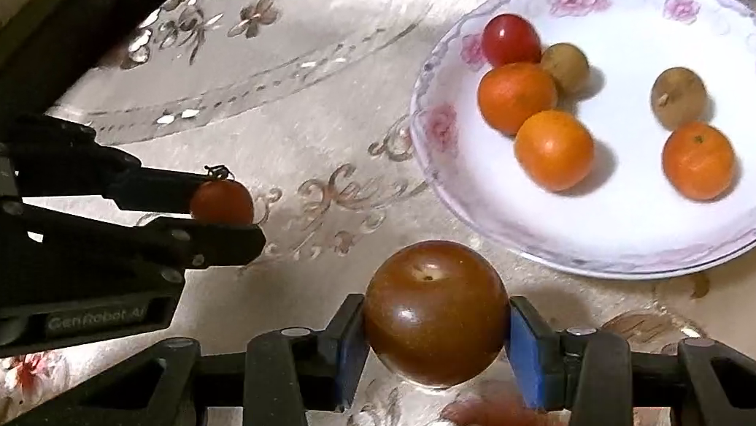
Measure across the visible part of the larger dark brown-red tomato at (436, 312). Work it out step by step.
Actual span ≈ 3.6 cm
Endpoints: (436, 240), (436, 389)
Span in pixels = 389 - 240 = 149 px
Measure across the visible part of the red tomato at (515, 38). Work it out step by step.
Actual span ≈ 2.8 cm
Endpoints: (480, 43), (538, 36)
Span in pixels = √((538 - 480)² + (43 - 36)²) = 58 px
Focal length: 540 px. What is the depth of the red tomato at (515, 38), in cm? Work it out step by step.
Depth = focal length × actual span / span in pixels = 540 × 2.8 / 58 = 26.1 cm
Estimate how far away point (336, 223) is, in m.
0.252
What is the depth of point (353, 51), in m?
0.328
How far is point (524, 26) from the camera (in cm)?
24.6
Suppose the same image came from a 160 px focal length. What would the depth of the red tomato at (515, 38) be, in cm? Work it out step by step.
Depth = focal length × actual span / span in pixels = 160 × 2.8 / 58 = 7.7 cm
